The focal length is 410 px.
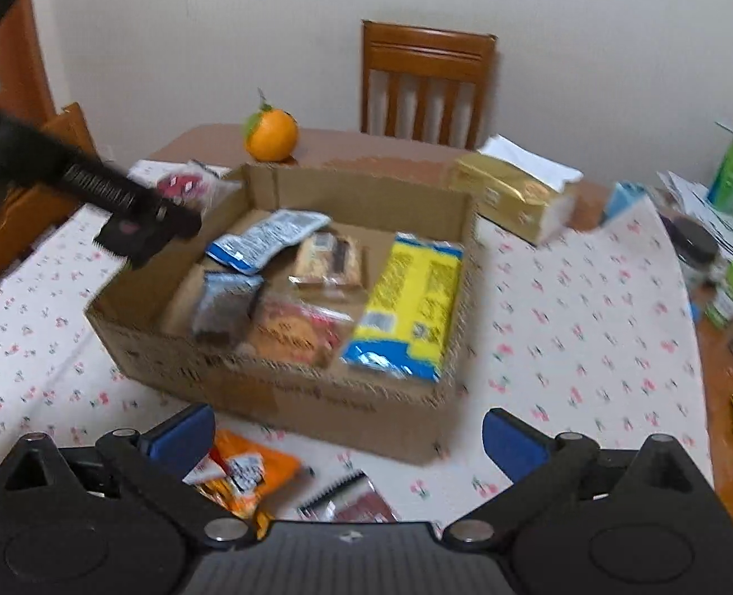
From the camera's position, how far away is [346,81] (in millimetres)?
1202

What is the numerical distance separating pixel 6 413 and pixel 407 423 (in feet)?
1.138

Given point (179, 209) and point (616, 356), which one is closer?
point (179, 209)

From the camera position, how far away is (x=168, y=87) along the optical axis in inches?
52.93

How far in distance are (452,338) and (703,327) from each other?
0.365 m

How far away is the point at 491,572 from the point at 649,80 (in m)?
1.374

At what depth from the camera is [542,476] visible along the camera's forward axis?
0.234ft

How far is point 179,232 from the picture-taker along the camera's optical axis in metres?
0.180

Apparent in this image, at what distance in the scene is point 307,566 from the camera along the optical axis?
47 millimetres

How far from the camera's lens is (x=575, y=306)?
0.379 m

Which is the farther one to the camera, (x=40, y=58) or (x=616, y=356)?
(x=40, y=58)

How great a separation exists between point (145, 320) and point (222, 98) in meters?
1.313

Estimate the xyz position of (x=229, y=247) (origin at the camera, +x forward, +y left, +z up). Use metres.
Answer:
(0.382, 0.131, 0.049)

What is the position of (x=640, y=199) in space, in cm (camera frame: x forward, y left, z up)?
(39.2, -31.4, 11.4)

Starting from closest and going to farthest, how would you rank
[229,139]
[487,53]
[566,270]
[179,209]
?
[179,209] → [566,270] → [229,139] → [487,53]

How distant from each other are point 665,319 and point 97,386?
1.775 ft

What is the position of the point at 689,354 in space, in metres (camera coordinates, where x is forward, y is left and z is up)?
(0.315, -0.318, -0.052)

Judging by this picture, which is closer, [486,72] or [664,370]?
[664,370]

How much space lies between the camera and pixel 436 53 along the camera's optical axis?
3.340ft

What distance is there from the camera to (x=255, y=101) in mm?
1320

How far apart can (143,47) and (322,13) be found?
756mm

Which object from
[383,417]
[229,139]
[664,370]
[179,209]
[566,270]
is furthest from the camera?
[229,139]

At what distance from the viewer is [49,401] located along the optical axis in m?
0.272
